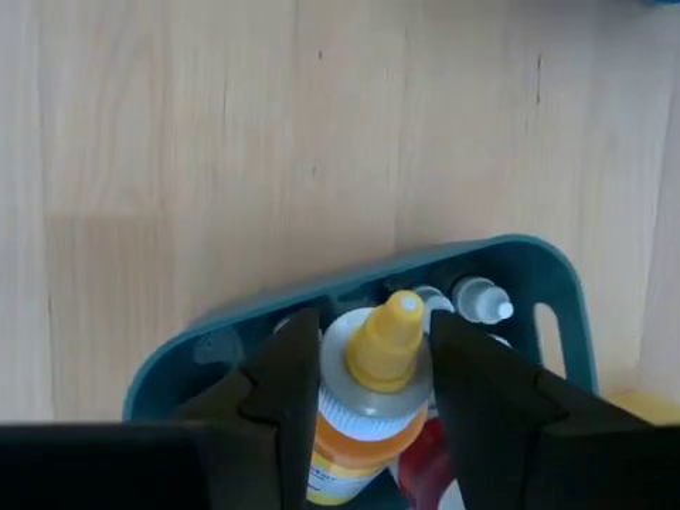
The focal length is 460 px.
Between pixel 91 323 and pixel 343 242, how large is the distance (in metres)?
0.108

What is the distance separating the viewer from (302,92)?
18.9cm

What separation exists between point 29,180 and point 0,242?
26 millimetres

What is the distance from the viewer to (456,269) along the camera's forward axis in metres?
0.191

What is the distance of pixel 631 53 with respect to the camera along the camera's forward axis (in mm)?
220

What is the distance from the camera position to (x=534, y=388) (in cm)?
6.8

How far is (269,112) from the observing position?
18.7cm

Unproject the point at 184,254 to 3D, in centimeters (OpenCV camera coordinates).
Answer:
(-6.3, 0.0, 18.7)

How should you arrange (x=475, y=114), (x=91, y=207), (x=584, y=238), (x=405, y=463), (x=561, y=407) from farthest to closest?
1. (x=584, y=238)
2. (x=475, y=114)
3. (x=91, y=207)
4. (x=405, y=463)
5. (x=561, y=407)

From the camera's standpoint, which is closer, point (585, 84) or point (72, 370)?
point (72, 370)

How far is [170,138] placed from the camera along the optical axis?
0.592 feet

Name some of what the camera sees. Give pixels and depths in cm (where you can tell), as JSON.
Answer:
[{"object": "small white bottle", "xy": [479, 299], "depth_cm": 17.3}, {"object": "yellow cap", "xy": [390, 340], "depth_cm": 9.2}, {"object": "grey-blue tray", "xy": [225, 356]}]

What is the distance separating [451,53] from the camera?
0.659 ft

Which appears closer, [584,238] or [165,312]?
[165,312]

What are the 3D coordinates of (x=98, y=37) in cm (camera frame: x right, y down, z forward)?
(-9.1, -8.2, 17.0)

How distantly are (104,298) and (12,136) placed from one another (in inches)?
2.70

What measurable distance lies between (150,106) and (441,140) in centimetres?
12.2

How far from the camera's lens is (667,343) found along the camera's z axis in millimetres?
247
